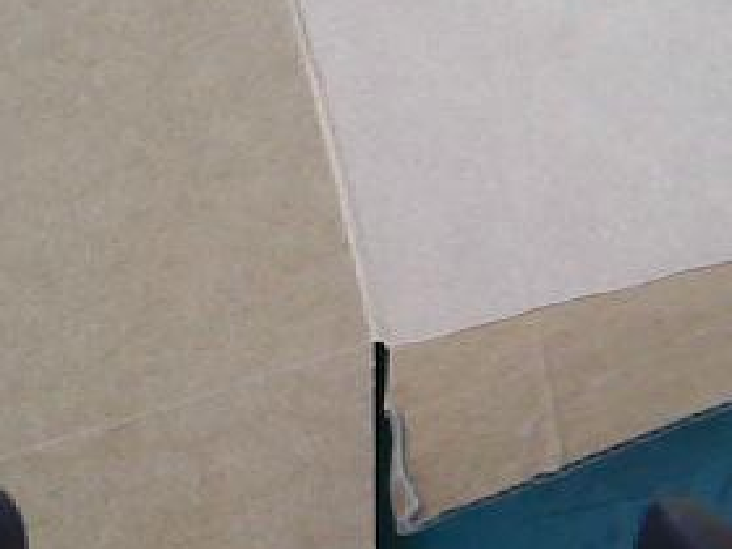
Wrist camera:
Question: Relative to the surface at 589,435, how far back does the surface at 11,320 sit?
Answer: 0.07 m

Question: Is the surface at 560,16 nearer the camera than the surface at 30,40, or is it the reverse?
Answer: The surface at 560,16

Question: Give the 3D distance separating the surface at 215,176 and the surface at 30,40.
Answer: 0.08 m

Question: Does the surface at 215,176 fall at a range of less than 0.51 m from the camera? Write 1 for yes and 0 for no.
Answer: 1

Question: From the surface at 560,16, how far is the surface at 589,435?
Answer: 0.10 m

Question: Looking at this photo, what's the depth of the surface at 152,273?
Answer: 0.34 m

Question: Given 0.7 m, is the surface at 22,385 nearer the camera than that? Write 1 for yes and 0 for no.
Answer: 1

